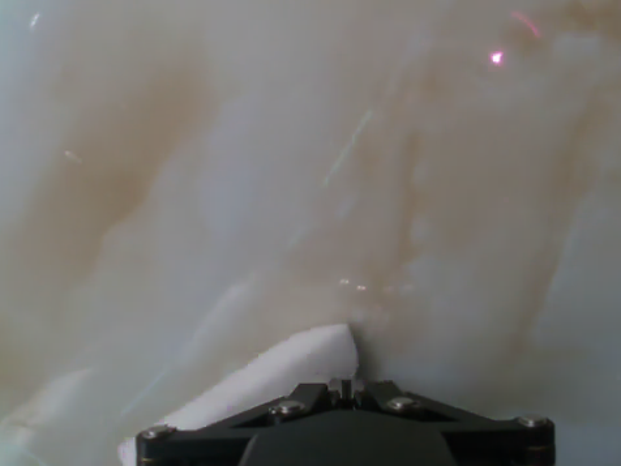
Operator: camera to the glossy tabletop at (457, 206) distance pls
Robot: Maybe 24.7cm.
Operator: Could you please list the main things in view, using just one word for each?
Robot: gripper, surface
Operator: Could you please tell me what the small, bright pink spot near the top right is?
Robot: A spot of light
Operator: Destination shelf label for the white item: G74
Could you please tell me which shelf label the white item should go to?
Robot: The white item should go to the shelf labelled G74.
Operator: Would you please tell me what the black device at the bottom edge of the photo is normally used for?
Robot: It is normally used for grasping and holding objects.
